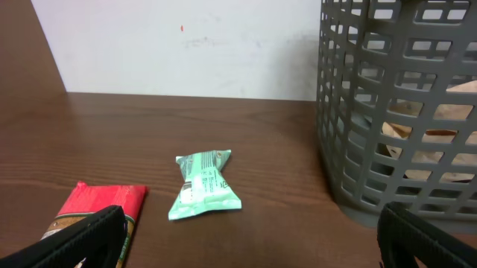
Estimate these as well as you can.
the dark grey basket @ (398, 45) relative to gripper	Right 11 centimeters, up 5 centimeters, forward 11 centimeters.
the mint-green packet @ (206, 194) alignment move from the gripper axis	Left 4 centimeters, down 13 centimeters.
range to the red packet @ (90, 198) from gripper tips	28 centimeters.
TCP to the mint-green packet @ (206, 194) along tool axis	16 centimeters.
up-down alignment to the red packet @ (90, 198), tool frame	Down 13 centimeters.
